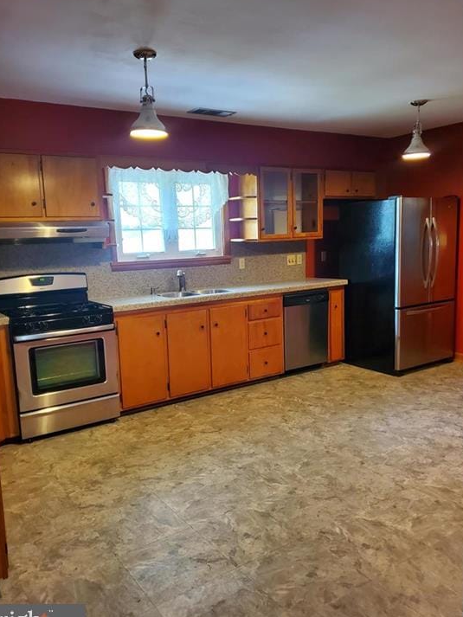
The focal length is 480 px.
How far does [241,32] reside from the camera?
7.99 ft

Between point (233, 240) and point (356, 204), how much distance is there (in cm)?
133

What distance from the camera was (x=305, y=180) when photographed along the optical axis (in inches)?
197

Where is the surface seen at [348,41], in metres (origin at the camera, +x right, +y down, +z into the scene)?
(0.64, -1.45, 2.62)

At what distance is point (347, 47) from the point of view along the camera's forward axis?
8.86ft

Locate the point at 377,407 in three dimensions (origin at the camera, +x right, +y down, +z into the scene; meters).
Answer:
(1.19, 0.80, 3.91)

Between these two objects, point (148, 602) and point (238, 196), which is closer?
point (148, 602)

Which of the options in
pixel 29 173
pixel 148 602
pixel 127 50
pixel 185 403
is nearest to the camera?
pixel 148 602

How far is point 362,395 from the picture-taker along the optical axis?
4.21m

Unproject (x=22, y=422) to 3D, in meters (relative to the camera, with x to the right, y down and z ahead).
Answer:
(-1.47, 0.80, 3.36)

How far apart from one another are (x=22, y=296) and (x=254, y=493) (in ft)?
7.55

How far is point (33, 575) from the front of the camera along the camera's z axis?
204 cm

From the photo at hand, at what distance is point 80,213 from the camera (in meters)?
3.72

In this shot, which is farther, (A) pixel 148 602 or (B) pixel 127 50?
(B) pixel 127 50

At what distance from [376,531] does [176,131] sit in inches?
138

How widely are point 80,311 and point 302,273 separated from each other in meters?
2.69

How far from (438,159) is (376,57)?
8.66 ft

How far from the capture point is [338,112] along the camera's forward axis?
14.1 ft

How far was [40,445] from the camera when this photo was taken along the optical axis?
3.37 m

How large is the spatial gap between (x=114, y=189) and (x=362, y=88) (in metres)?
2.12

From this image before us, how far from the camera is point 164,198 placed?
4378 millimetres

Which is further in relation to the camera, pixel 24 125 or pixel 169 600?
pixel 24 125

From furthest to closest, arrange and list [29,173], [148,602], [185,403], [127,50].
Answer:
[185,403] → [29,173] → [127,50] → [148,602]
